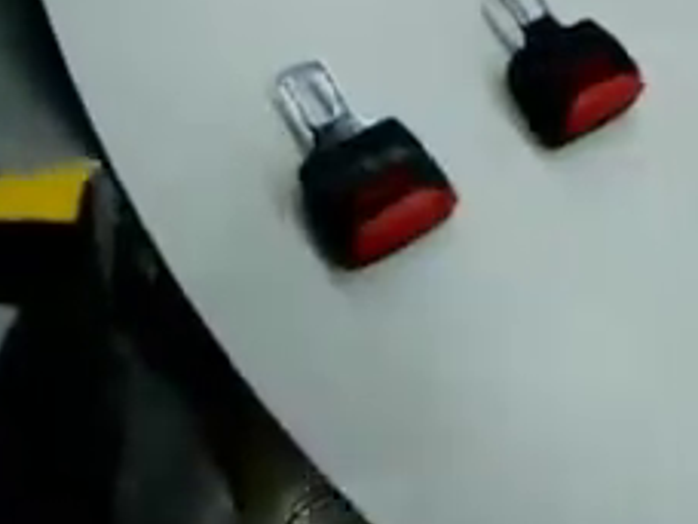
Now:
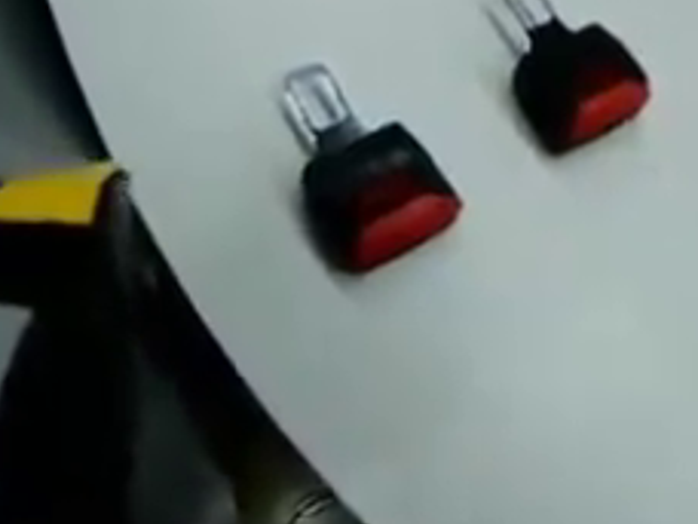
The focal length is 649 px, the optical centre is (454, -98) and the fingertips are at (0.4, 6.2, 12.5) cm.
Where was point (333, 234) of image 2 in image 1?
[331, 230]
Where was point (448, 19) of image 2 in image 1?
[445, 17]
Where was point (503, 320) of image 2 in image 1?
[505, 316]
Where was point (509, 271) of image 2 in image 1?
[508, 265]
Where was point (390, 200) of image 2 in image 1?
[386, 196]
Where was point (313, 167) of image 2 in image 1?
[310, 163]
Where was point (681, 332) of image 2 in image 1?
[690, 331]
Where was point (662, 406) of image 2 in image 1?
[671, 405]
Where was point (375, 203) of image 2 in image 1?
[371, 199]
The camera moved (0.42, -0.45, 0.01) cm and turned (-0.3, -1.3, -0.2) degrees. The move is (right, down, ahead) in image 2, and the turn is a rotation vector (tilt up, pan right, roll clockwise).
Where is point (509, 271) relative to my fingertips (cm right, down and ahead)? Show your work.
In image 1: (508, 265)
Lens distortion: noticeable, but triangulation still works here
Corrected for the turn = (508, 265) rotated by (0.3, 1.3, 0.2) degrees = (521, 262)
Disparity in x = 521 - 509 = 12 px
Pixels from centre = 521 - 454 = 67 px
Depth = (focal length · move right - pixels from centre · move ahead) / disparity = (649 · 0.42 - 67 · 0.01) / 12 = (272.58 - 0.67) / 12 = 271.91 / 12 = 22.7 cm
Right of the camera ≈ 2.2 cm
Down from the camera ≈ 14.6 cm
Offset = (right, down, depth) - fingertips = (2.2, 14.6, 22.7) - (0.4, 6.2, 12.5) = (1.8, 8.4, 10.2) cm
Between the fingers? no
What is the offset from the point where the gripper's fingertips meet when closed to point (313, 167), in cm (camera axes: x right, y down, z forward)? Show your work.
In image 1: (310, 163)
Lens distortion: noticeable, but triangulation still works here
Corrected for the turn = (310, 163) rotated by (0.3, 1.3, 0.2) degrees = (325, 157)
Disparity in x = 325 - 313 = 12 px
Pixels from centre = 325 - 454 = -129 px
Depth = (focal length · move right - pixels from centre · move ahead) / disparity = (649 · 0.42 - (-129) · 0.01) / 12 = (272.58 - (-1.29)) / 12 = 273.87 / 12 = 22.8 cm
Right of the camera ≈ -5.3 cm
Down from the camera ≈ 10.0 cm
Offset = (right, down, depth) - fingertips = (-5.3, 10.0, 22.8) - (0.4, 6.2, 12.5) = (-5.7, 3.8, 10.3) cm
Between the fingers? no
